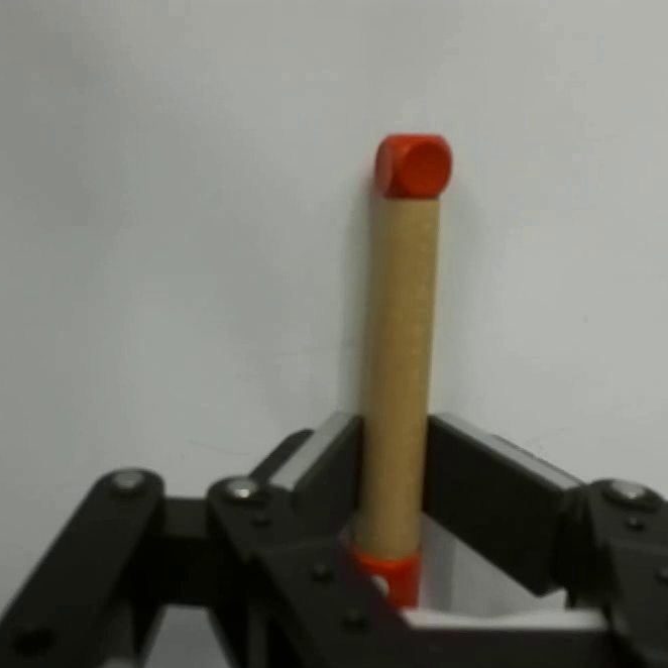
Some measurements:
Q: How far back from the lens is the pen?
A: 146 mm
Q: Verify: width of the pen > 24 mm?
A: no
